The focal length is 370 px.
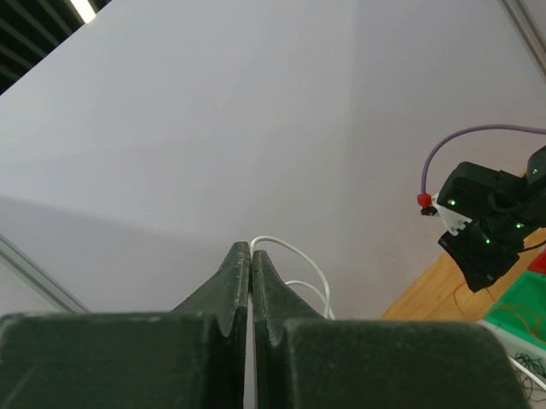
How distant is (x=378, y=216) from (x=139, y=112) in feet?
1.948

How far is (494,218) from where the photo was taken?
0.501 metres

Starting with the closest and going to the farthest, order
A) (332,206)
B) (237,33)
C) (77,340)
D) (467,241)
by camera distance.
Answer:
(77,340) → (467,241) → (237,33) → (332,206)

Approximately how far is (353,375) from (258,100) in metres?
0.806

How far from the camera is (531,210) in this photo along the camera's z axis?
0.457 metres

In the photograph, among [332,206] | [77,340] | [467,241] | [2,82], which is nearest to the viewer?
[77,340]

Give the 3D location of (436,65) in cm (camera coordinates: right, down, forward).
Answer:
(38.8, -33.2, 89.5)

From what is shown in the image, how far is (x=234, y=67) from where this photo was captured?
779 millimetres

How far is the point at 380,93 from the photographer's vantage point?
86.7 cm

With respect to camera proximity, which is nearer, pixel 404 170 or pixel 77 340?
pixel 77 340

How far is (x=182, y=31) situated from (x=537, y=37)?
0.849 meters

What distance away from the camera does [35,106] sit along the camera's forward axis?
69.4cm

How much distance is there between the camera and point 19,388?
29mm

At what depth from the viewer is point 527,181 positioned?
18.18 inches

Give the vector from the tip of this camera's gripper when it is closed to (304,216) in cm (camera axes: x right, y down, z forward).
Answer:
(8.0, 0.9, 70.9)

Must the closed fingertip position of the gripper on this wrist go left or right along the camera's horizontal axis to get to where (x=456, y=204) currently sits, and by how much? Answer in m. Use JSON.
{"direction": "right", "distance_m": 0.260}

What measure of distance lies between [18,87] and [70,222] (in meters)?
0.281

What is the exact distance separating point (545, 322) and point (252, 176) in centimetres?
60.1

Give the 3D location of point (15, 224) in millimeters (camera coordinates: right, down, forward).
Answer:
(-517, 40, 707)

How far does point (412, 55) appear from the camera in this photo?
876 millimetres

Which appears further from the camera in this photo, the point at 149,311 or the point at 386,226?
the point at 386,226

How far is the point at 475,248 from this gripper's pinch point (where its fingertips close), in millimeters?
518

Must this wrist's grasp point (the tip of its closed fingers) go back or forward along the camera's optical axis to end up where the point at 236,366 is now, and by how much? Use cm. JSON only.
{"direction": "back", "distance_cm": 9.5}

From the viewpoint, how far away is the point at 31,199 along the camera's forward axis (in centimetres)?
71.0

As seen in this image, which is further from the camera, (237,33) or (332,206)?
(332,206)

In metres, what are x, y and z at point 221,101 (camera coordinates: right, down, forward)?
(-0.111, -0.219, 0.781)

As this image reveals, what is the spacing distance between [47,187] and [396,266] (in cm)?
81.6
